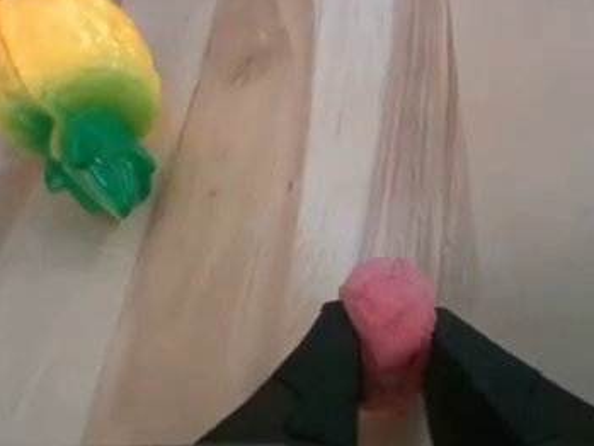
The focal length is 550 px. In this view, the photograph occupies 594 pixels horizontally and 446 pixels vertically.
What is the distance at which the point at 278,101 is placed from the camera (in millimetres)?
173

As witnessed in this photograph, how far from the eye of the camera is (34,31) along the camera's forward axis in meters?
0.151

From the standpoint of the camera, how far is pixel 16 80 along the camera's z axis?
0.489 feet

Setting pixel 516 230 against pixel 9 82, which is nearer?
pixel 516 230

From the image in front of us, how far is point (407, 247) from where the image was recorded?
128 mm

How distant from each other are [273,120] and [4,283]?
3.41 inches

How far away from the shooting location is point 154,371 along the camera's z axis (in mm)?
127

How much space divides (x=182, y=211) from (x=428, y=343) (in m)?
0.084

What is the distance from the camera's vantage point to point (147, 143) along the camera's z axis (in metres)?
0.176

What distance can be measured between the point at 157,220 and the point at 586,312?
0.110 m

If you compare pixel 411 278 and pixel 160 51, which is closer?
pixel 411 278

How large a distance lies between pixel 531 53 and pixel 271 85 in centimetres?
8.0

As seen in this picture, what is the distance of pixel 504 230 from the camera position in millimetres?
124

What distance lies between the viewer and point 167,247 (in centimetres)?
14.8

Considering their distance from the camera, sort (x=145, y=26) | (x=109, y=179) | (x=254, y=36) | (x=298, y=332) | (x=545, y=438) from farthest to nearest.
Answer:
(x=145, y=26), (x=254, y=36), (x=109, y=179), (x=298, y=332), (x=545, y=438)

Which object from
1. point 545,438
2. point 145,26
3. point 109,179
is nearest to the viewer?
point 545,438

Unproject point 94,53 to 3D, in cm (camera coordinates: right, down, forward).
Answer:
(-5.2, -4.4, 15.0)

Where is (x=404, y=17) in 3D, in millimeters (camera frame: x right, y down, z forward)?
(36, -68, 183)

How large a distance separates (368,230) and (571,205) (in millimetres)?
48

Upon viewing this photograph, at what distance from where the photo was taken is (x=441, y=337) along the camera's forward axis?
89 millimetres

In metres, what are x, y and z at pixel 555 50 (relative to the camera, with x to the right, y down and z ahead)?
(0.076, -0.051, 0.155)

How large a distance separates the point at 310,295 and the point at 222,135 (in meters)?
0.065

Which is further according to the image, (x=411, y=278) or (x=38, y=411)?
(x=38, y=411)
